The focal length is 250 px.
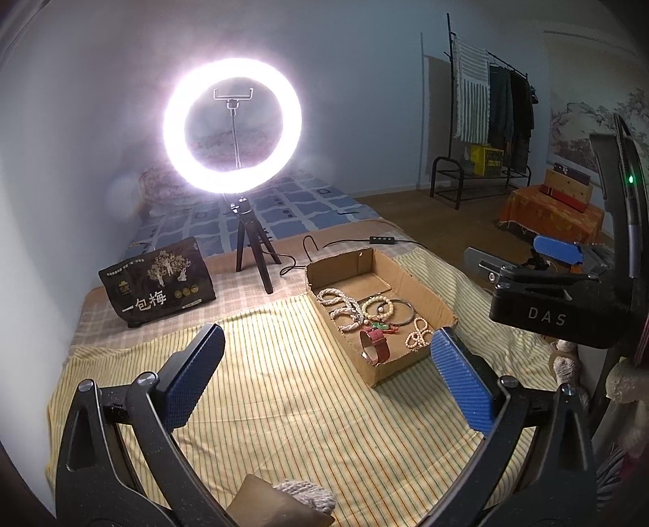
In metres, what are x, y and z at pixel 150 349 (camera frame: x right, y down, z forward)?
(-0.333, 0.179, 0.368)

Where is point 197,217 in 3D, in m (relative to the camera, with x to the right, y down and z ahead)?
(-0.550, -0.165, 0.973)

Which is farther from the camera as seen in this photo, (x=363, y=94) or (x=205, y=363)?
(x=363, y=94)

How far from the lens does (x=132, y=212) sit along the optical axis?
90.7cm

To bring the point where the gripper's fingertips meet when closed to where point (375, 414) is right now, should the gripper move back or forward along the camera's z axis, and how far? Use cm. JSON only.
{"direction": "forward", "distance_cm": 15.4}

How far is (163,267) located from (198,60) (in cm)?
144.9

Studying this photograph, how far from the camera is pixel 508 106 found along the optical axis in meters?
1.457

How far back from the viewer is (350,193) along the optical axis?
203.4cm

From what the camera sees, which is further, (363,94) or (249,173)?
(363,94)

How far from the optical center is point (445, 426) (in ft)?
0.824

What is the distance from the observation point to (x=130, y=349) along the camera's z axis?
355 millimetres

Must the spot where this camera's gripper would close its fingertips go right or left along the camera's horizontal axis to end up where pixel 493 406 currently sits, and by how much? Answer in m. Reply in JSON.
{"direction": "right", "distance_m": 0.052}

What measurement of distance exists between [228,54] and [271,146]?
1.391 metres

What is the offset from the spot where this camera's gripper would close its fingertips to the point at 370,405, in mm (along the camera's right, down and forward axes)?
(64, 172, 168)

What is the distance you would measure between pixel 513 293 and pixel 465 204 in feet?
7.153

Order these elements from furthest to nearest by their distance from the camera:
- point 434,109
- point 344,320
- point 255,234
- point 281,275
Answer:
1. point 434,109
2. point 281,275
3. point 255,234
4. point 344,320

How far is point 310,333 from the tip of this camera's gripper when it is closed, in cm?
30.7

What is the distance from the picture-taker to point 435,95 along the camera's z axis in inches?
71.60

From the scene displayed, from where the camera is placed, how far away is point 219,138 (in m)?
1.039

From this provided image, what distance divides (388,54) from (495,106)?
107.1 cm

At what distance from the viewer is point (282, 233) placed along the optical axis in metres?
0.801

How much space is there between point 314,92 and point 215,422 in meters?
1.880

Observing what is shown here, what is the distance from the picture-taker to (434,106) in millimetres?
1875

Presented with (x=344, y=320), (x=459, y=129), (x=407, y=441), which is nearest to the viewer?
(x=407, y=441)

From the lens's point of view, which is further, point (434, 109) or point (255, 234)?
point (434, 109)

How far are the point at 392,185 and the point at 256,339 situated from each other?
2.047 m

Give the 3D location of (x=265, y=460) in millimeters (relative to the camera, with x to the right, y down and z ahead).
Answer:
(-75, 257, 230)
